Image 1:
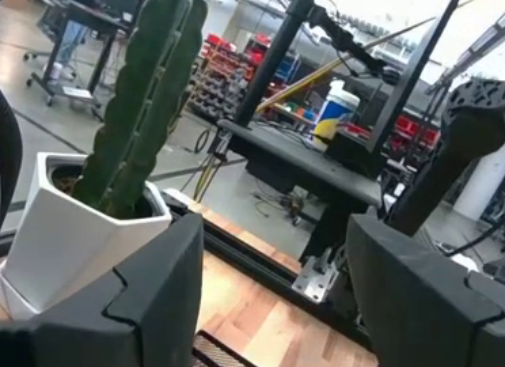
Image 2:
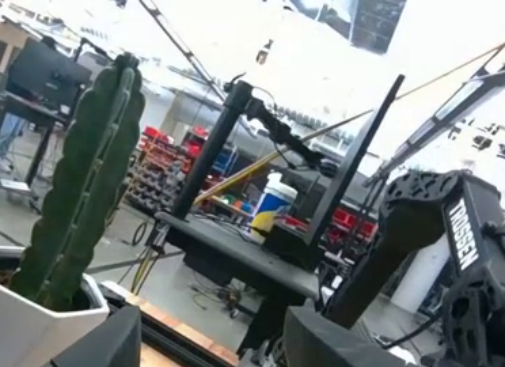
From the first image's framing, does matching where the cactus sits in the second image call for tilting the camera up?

yes

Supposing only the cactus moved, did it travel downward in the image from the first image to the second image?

yes

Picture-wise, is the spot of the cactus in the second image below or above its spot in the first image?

below

